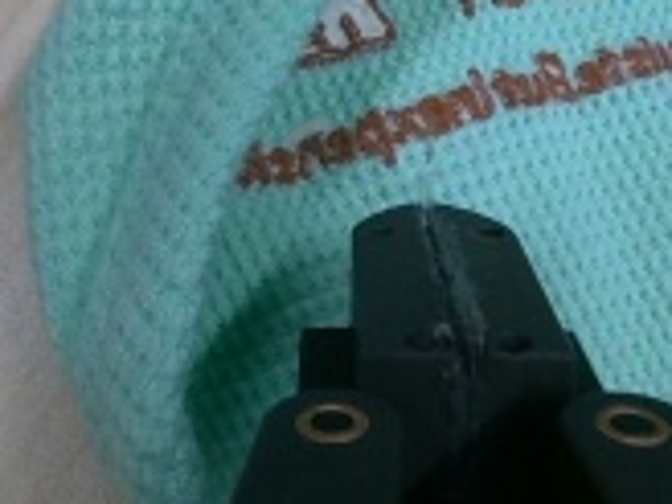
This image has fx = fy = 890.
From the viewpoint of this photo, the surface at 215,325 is 3.6 inches away.
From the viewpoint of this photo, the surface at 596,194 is 4.0 inches away.
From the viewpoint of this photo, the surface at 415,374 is 3.0 inches away.
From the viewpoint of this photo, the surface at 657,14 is 4.4 inches away.
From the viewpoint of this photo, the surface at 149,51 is 3.8 inches away.
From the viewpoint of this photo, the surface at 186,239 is 3.4 inches away.
